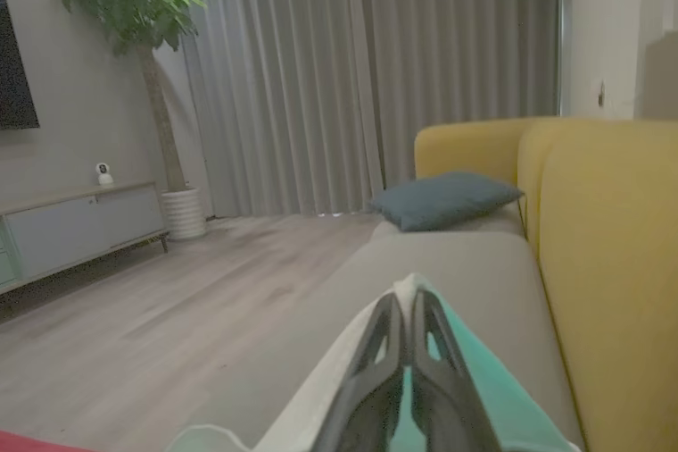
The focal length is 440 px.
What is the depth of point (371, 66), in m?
3.464
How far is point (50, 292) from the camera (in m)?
2.362
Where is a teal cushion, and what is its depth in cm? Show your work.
Position in the image: (425, 205)
Opposite edges: (383, 215), (507, 184)
Size in pixels = sqrt((507 - 383)**2 + (215 - 184)**2) = 128 px
Physical size ~ 46.8 cm
Depth = focal length * physical size / size in pixels = 440 * 46.8 / 128 = 160.9 cm
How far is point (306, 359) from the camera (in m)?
0.703
